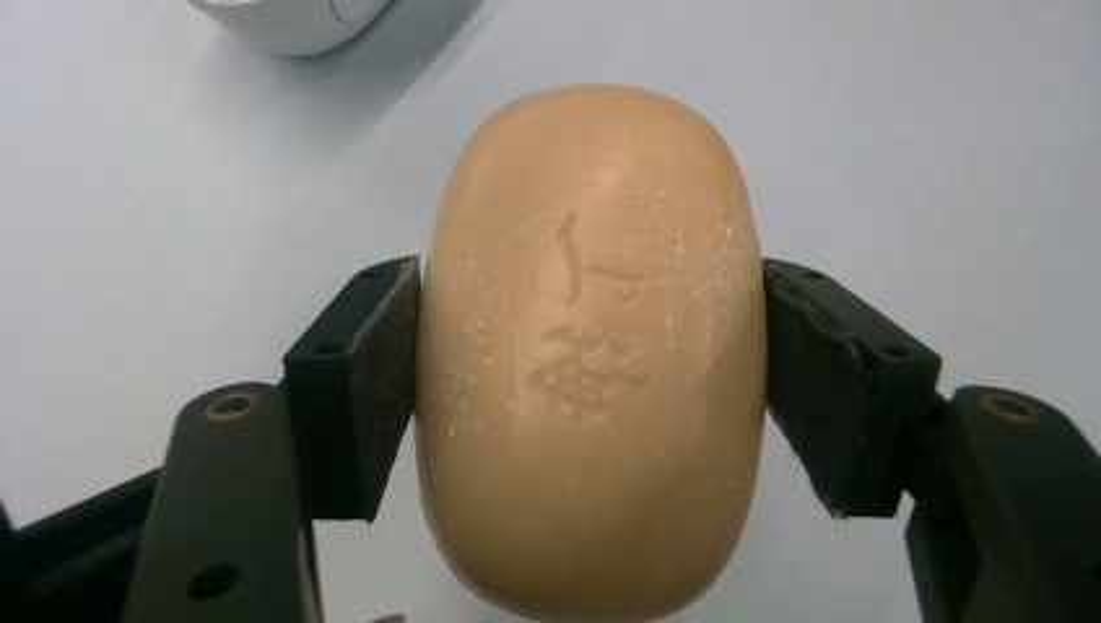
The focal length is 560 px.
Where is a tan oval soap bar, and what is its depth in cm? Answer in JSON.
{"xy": [590, 336], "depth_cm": 7.7}
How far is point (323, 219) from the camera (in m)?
0.217
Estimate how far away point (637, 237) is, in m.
0.080
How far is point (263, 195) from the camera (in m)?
0.223
